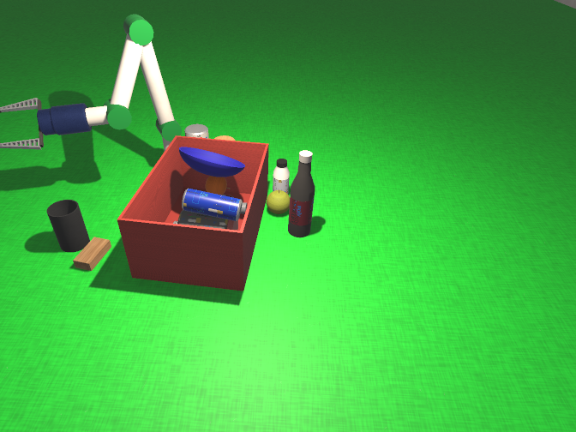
Query: does the bottle at [281, 176] sit further than 70 cm away from the lens
Result: yes
Query: Depth reading at the block at [92, 254] in centimetres?
Result: 94.3 cm
Query: Estimate the real-world distance between the bottle at [281, 176] and the point at [517, 417]. Measure in centimetres.
Result: 74.7 cm
Query: Looking at this photo, is the point at [130, 202] or the point at [392, 98] farther from where the picture was taken?
Result: the point at [392, 98]
Query: Which is at less depth: the point at [117, 207] or the can at [212, 204]?
Result: the can at [212, 204]
Query: Looking at this photo, is the point at [517, 417] or the point at [147, 273] farther from where the picture was taken?
Result: the point at [147, 273]
